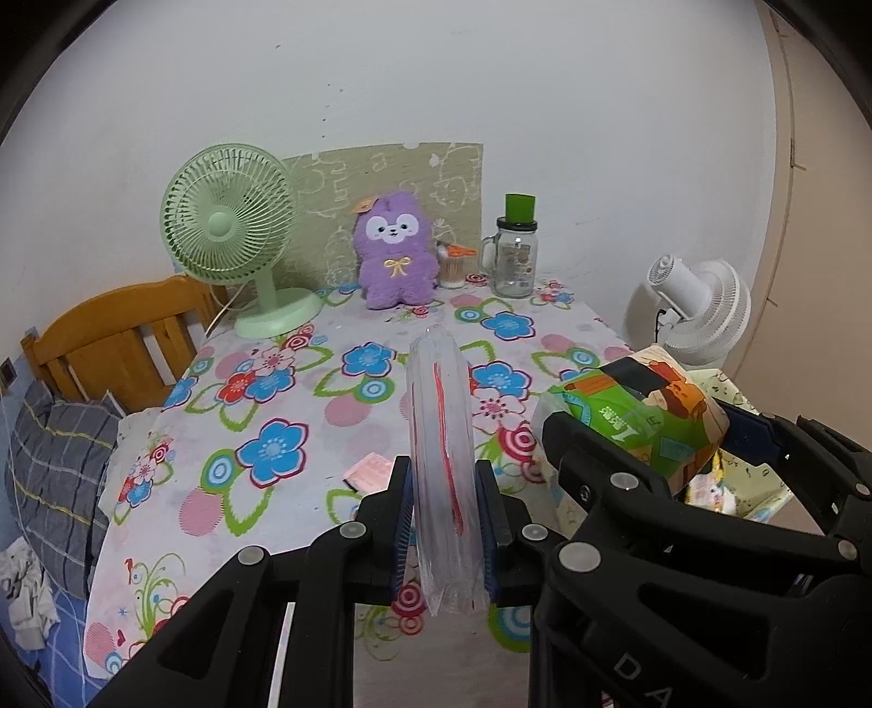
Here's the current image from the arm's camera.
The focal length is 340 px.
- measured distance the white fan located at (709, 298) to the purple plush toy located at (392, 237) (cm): 72
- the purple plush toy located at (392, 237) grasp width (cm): 12
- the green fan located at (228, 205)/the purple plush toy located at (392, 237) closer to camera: green fan
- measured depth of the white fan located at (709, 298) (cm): 58
